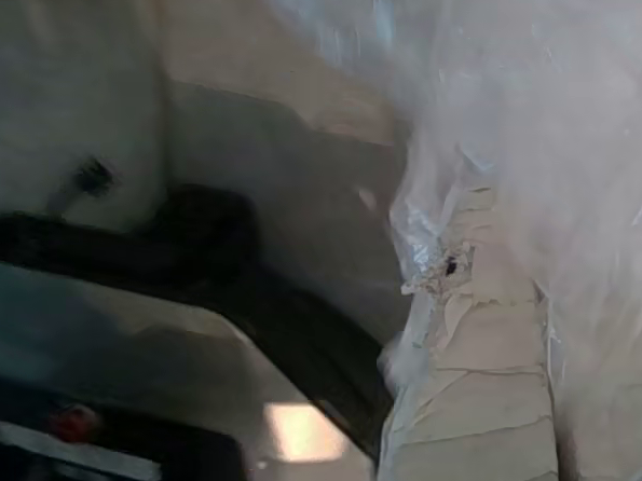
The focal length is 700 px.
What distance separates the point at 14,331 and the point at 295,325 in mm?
201

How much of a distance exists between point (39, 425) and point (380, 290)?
0.327 metres

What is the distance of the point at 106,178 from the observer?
0.642 meters

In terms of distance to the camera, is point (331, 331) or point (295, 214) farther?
point (295, 214)

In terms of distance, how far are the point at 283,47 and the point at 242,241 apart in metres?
0.187

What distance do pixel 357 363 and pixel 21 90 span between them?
1.589 ft

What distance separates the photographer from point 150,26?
0.723 metres

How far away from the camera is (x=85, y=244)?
55.9 cm

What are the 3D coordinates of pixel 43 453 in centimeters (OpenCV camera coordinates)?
(-20.9, 16.5, 60.2)

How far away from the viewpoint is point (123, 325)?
0.521m

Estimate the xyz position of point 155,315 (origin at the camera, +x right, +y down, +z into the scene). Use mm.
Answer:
(-108, 51, 508)

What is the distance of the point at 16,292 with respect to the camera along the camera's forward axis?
0.541m

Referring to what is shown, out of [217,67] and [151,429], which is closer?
[151,429]

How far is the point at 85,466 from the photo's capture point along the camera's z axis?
0.594 m

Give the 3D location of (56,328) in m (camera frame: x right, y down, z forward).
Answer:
(-0.181, 0.062, 0.542)

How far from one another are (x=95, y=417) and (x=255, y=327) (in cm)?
15.9

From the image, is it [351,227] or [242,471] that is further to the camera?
[351,227]

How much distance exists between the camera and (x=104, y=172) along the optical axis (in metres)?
0.640

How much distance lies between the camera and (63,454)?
0.593m

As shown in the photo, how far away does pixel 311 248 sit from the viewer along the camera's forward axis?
74.7 cm

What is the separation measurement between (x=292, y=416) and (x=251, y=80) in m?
0.345
